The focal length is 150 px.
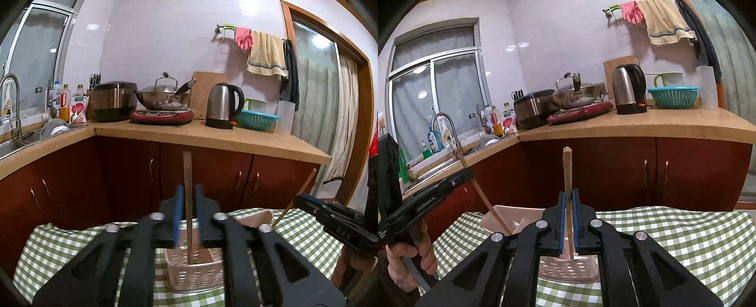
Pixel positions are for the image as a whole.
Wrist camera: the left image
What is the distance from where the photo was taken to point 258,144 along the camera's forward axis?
1.563ft

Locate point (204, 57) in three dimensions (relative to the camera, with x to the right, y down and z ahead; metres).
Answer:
(0.108, -0.697, 0.902)

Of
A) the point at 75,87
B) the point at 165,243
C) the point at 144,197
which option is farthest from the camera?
the point at 75,87

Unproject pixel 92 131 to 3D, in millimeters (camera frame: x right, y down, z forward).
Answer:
(-459, -100, 581)

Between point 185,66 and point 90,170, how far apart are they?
0.930 metres

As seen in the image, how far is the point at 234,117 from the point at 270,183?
0.347 m

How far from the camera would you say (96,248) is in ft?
0.156

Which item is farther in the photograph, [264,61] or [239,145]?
[264,61]

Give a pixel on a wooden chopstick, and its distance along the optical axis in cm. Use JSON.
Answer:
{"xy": [188, 203], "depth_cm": 11.7}

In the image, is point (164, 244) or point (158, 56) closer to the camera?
point (164, 244)

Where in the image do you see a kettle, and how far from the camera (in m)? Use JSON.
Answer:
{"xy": [224, 104], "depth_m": 0.659}

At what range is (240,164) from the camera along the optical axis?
0.528 meters

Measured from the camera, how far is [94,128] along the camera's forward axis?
58.7cm

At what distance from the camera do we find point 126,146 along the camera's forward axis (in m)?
0.593

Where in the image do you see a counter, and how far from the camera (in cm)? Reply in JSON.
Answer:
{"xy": [213, 134], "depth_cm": 54.9}

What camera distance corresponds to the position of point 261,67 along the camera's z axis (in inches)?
30.94

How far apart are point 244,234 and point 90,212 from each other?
2.581 feet

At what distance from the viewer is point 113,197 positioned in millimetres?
720

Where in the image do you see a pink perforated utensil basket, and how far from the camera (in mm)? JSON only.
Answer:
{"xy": [196, 275], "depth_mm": 143}

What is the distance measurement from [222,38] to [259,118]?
27.28 inches

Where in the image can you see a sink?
[14, 142]

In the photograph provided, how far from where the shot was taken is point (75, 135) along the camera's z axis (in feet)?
1.556
